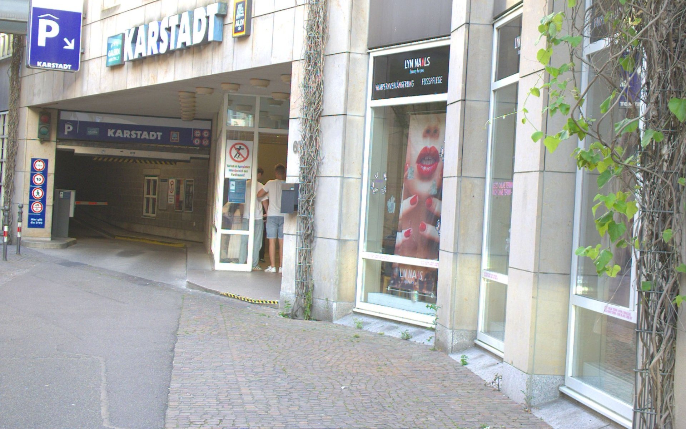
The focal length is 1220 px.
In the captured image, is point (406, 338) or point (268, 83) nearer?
point (406, 338)

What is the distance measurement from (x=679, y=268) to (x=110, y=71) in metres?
18.6

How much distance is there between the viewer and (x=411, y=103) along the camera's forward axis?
14013 mm

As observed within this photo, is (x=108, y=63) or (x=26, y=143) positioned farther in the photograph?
(x=26, y=143)

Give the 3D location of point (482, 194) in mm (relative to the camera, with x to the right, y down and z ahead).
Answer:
(1390, -150, 11980)

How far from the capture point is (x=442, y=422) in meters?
8.59

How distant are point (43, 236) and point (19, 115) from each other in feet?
9.59

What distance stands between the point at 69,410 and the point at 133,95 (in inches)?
598

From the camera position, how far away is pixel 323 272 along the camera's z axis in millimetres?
15176

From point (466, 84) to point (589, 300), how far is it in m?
3.87

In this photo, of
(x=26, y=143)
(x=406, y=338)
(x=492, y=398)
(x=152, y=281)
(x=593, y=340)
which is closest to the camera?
(x=593, y=340)

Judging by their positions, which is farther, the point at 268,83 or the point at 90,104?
the point at 90,104

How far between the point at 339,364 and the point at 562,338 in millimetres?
2792

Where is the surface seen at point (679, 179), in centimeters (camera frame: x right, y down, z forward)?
(168, -15, 607)

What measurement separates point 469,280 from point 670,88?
240 inches

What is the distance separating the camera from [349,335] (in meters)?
13.7

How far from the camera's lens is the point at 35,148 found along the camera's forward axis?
28.3m

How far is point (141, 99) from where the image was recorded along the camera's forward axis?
951 inches

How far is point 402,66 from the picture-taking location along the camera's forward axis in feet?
46.3

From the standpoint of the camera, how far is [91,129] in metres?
28.7

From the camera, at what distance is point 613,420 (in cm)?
801

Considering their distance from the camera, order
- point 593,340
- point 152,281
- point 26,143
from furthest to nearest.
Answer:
point 26,143 > point 152,281 > point 593,340

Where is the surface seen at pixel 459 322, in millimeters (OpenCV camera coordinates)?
(1159, 1086, 11954)
